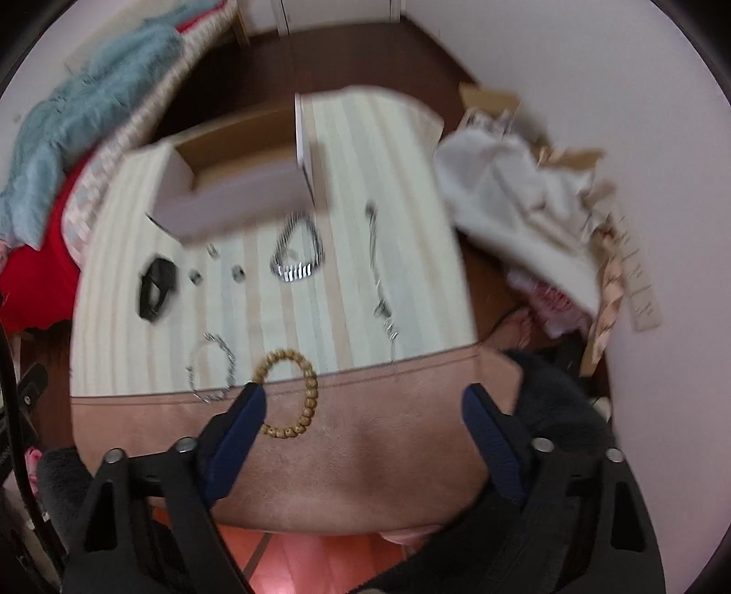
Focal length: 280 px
1. Are the camera and the spot at <527, 411> separated by more than 700 millimeters?
No.
2. Pick the nearer of the spot at <411, 70> and the spot at <389, 154>.
The spot at <389, 154> is in front.
3. Guess how far the spot at <569, 229> is from the lens. (Unit: millimeters)
It's 515 millimeters away.
